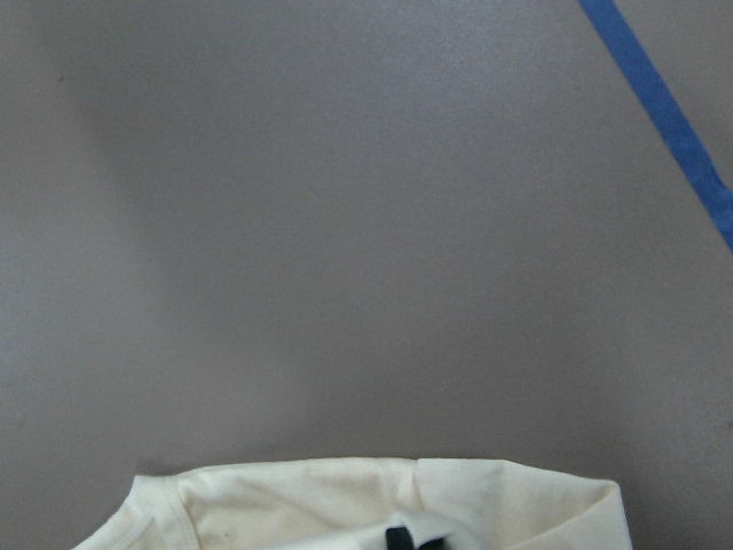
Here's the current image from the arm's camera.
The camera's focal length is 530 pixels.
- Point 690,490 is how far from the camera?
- 19.3 cm.
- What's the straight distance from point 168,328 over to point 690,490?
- 22.4 cm.
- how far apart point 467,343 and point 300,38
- 14.6 cm.
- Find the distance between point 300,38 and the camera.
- 22.6 cm.
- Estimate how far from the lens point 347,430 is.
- 22.6 cm.
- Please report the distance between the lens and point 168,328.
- 24.8 cm.
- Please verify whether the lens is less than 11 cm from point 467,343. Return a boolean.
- False
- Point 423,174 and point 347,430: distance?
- 11.2 cm.
